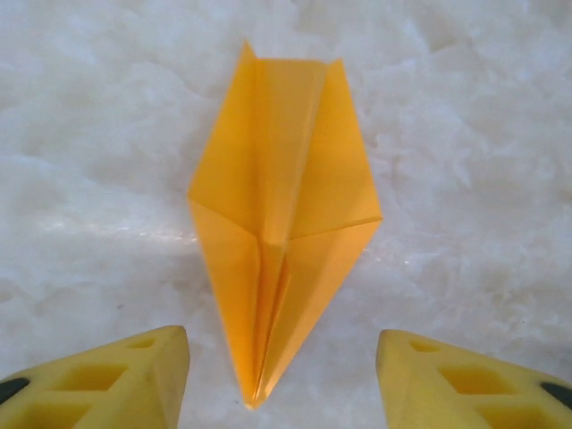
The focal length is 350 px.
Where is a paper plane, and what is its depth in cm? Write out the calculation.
Location: (282, 196)
Edges: (243, 47), (315, 323)
Size in pixels = √((315 - 243)² + (323 - 47)²) = 285 px
Actual size ≈ 16.6 cm
Distance from the camera = focal length · actual size / size in pixels = 350 · 16.6 / 285 = 20.4 cm
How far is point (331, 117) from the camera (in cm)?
20.4
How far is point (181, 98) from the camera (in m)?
0.203
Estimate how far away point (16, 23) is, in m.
0.190
